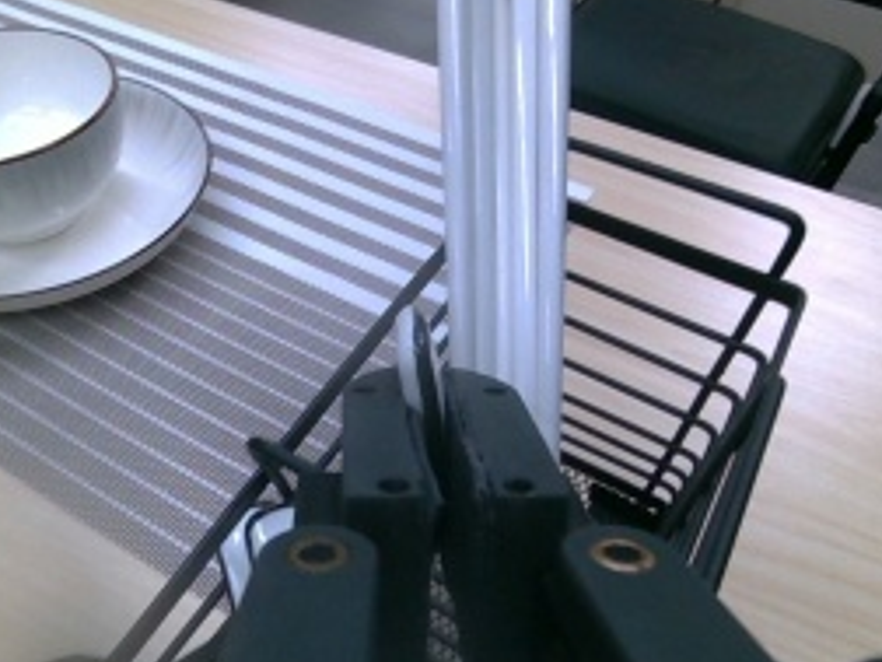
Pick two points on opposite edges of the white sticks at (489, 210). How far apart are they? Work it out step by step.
Real size: about 2.9 cm
Edge pixels: (446, 210), (565, 210)
Size in pixels = 565 - 446 = 119 px
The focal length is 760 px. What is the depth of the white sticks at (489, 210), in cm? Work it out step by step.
Depth = focal length * real size / size in pixels = 760 * 2.9 / 119 = 18.5 cm
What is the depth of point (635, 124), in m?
0.91
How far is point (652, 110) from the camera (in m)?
0.90
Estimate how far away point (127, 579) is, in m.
0.27
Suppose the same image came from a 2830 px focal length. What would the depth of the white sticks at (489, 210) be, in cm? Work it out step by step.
Depth = focal length * real size / size in pixels = 2830 * 2.9 / 119 = 69.0 cm
